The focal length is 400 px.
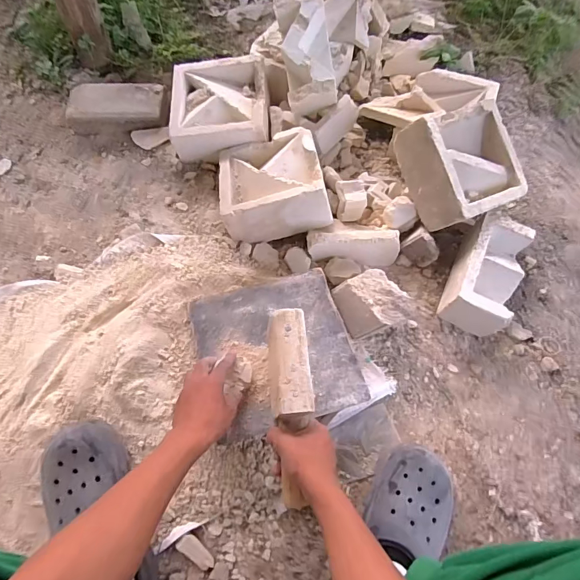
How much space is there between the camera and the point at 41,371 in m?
0.622

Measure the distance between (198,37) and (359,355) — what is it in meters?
0.906

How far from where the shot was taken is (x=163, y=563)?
582 mm

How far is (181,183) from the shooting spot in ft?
2.848

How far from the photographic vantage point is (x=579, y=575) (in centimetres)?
28.0

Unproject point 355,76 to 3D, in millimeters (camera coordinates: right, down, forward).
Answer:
(160, -522, 973)

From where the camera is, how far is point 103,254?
0.762 m

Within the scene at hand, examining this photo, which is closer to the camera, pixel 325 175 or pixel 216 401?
pixel 216 401

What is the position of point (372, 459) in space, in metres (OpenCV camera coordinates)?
(0.135, 0.277, 0.650)

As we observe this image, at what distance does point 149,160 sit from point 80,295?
362 millimetres

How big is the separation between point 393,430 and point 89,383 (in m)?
0.495

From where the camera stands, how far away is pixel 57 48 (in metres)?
0.968

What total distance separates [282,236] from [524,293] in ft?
1.601

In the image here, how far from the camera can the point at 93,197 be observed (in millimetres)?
843

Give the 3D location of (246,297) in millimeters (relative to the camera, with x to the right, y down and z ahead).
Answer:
(-75, 13, 684)

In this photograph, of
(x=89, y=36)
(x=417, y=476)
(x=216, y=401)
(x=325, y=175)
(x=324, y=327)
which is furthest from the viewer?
(x=89, y=36)

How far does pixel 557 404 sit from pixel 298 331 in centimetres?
49.7

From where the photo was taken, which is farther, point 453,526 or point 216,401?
point 453,526

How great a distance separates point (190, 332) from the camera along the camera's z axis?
0.667 m

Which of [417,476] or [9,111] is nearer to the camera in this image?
[417,476]

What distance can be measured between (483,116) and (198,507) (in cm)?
84.2

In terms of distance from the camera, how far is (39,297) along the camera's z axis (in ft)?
2.372

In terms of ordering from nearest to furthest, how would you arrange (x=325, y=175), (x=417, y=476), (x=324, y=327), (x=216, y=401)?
(x=216, y=401), (x=417, y=476), (x=324, y=327), (x=325, y=175)
